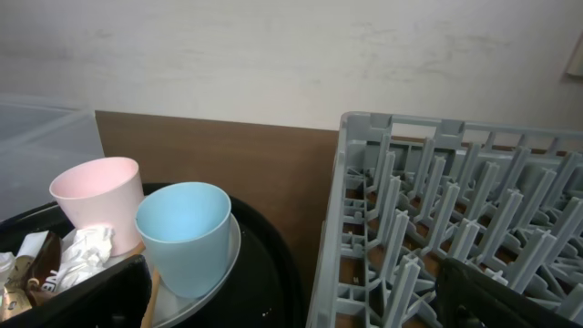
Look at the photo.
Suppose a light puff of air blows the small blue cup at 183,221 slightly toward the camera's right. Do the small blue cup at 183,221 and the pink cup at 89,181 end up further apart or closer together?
further apart

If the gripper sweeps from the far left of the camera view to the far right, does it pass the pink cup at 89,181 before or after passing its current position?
before

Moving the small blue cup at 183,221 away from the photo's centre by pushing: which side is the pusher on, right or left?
right

